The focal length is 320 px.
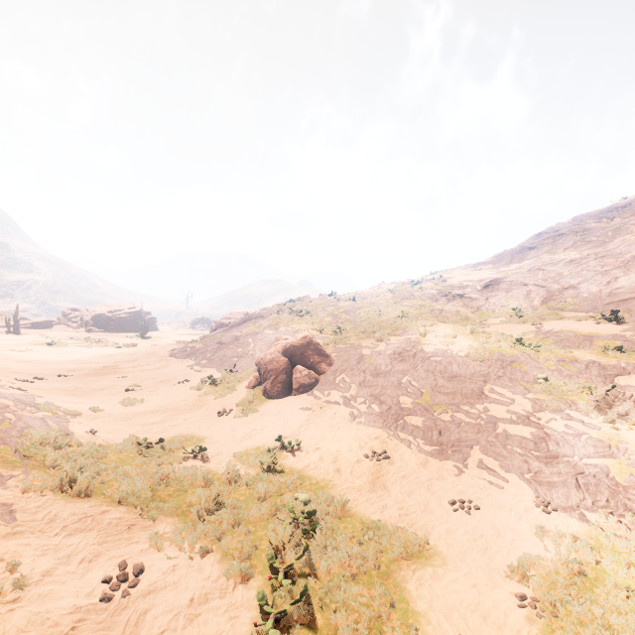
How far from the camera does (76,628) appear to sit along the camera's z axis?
4055mm

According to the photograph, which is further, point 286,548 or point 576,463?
point 576,463

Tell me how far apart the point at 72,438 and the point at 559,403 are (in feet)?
46.6

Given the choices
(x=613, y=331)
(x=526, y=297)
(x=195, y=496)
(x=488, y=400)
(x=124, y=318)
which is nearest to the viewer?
(x=195, y=496)

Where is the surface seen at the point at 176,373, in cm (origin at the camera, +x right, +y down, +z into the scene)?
(-916, 363, 2056)

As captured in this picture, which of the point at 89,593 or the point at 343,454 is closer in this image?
the point at 89,593

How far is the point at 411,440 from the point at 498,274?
21.2 metres

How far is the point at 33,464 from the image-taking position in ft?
22.6

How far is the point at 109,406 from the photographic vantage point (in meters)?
13.8

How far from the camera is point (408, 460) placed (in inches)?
370

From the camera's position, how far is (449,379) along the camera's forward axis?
12352 millimetres

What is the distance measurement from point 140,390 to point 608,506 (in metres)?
18.6

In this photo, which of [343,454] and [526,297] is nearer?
[343,454]

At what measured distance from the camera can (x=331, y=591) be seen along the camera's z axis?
5047mm

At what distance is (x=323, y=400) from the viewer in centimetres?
1339

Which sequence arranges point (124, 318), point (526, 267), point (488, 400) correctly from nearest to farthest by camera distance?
point (488, 400) → point (526, 267) → point (124, 318)

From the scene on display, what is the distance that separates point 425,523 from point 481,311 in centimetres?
1767

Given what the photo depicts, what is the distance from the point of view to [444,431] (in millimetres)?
10188

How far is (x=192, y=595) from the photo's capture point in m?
4.79

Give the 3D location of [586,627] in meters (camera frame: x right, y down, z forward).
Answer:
(3.91, 4.50, 4.61)

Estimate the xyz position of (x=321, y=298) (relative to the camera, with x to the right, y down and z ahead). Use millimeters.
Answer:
(429, -1858, 30484)

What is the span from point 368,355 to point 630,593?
1113 cm

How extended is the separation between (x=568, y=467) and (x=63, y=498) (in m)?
11.3
